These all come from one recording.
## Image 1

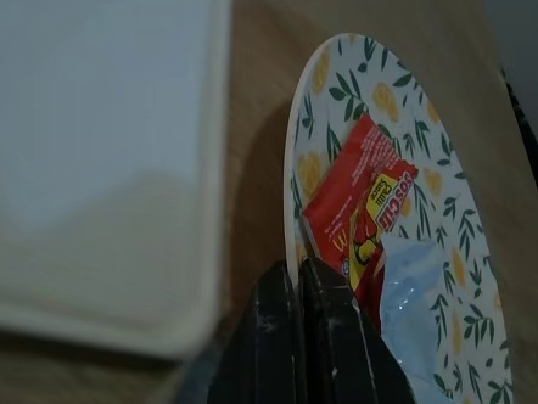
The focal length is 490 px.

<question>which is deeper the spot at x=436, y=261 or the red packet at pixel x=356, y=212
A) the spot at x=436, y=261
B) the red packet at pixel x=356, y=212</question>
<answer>A) the spot at x=436, y=261</answer>
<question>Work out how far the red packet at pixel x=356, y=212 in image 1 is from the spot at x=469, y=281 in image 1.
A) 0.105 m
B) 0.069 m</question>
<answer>A) 0.105 m</answer>
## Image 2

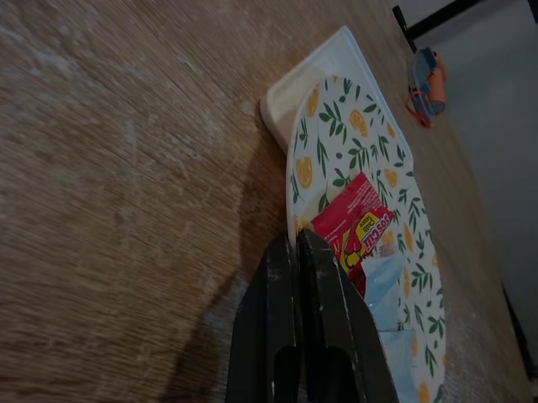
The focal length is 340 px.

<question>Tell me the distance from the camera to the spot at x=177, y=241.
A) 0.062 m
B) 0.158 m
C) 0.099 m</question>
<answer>C) 0.099 m</answer>
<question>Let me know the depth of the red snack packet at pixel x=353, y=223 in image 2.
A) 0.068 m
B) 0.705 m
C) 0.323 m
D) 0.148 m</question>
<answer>D) 0.148 m</answer>
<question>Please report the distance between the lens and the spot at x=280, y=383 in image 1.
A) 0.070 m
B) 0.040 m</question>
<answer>A) 0.070 m</answer>
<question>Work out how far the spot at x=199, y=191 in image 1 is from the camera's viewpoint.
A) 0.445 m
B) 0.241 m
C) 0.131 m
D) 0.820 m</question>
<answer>C) 0.131 m</answer>
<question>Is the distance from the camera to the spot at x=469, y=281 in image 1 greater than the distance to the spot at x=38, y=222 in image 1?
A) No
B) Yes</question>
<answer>B) Yes</answer>
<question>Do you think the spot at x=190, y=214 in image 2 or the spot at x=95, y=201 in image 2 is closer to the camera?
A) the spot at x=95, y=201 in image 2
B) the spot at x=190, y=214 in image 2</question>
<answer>A) the spot at x=95, y=201 in image 2</answer>
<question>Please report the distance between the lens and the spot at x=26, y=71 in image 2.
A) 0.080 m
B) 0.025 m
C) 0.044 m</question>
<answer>A) 0.080 m</answer>
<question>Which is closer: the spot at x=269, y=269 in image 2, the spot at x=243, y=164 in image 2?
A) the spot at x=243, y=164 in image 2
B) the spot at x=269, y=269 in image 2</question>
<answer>B) the spot at x=269, y=269 in image 2</answer>
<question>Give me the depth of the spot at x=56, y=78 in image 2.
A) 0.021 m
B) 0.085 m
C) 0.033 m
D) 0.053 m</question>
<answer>B) 0.085 m</answer>
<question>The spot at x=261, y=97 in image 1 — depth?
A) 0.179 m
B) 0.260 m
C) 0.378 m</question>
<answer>A) 0.179 m</answer>
